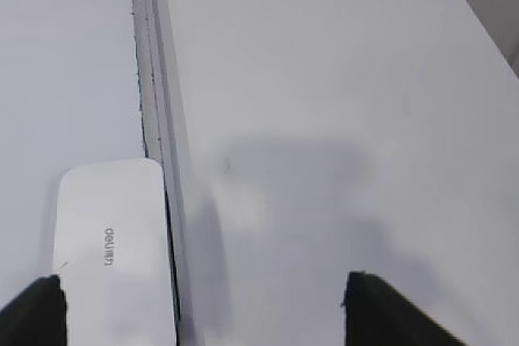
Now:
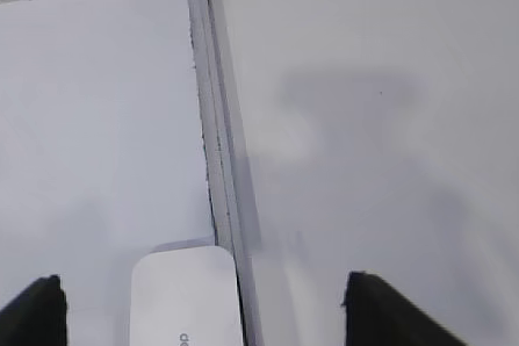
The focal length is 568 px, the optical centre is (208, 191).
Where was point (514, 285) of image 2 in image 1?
[425, 202]
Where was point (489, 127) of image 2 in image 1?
[406, 72]
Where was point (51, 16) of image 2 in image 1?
out of view
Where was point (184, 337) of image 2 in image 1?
[109, 231]
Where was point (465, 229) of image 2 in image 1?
[381, 156]
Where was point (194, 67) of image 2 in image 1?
[132, 15]
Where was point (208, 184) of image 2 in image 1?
[141, 113]
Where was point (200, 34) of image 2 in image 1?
out of view
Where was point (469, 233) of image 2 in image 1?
[386, 160]
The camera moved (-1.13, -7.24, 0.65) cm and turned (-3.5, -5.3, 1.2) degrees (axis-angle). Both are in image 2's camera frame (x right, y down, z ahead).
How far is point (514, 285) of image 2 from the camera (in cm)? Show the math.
Same point in image 1: (425, 202)
Lens distortion: small
With the camera's turn undone = (425, 202) rotated by (3.5, 5.3, -1.2) degrees = (488, 162)
Shift in y = 162 - 285 = -123 px
Pixels from centre = 162 - 191 = -29 px
Depth = (focal length × move down - pixels from centre × move ahead) / shift = (568 × (-7.24) - (-29) × 0.65) / (-123) = (-4112.32 - (-18.85)) / (-123) = -4093.47 / (-123) = 33.3 cm
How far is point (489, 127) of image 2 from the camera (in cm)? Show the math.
Same point in image 1: (406, 72)
Lens distortion: small
With the camera's turn undone = (406, 72) rotated by (3.5, 5.3, -1.2) degrees = (468, 25)
Shift in y = 25 - 127 = -102 px
Pixels from centre = 25 - 191 = -166 px
Depth = (focal length × move down - pixels from centre × move ahead) / shift = (568 × (-7.24) - (-166) × 0.65) / (-102) = (-4112.32 - (-107.9)) / (-102) = -4004.42 / (-102) = 39.3 cm
